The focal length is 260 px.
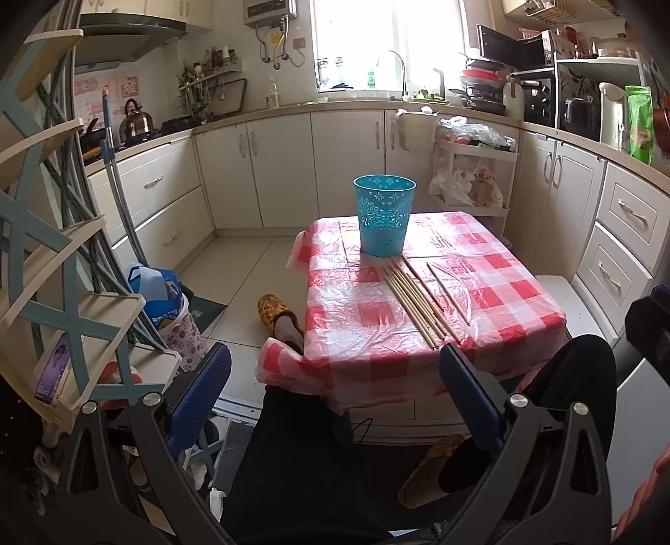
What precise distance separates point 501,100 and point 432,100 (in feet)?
1.66

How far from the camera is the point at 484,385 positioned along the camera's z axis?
7.7cm

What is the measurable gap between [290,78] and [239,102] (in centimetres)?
40.4

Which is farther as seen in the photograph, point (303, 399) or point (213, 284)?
point (213, 284)

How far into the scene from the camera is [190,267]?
1.39 m

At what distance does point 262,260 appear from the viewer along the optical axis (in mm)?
1400

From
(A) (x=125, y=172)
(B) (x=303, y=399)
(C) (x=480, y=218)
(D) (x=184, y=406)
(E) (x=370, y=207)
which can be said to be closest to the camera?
(D) (x=184, y=406)

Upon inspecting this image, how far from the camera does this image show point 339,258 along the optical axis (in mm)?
574

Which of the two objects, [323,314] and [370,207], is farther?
[370,207]

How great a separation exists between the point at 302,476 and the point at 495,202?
1275 millimetres

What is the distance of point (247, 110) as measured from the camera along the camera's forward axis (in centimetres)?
156.2

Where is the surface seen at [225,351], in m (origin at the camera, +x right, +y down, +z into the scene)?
(-0.050, 0.036, 0.107)

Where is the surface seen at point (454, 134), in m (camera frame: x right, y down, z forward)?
(0.498, -0.566, 0.864)

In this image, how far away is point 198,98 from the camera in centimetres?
139.8

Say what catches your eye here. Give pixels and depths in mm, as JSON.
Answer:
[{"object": "table", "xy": [523, 322], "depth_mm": 361}, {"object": "chopsticks", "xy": [414, 297], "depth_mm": 449}, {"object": "blue basket", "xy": [384, 216], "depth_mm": 508}]

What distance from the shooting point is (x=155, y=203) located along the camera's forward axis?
42.01 inches

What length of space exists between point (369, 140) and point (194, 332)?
1.16 metres

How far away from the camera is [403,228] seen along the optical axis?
0.54 meters
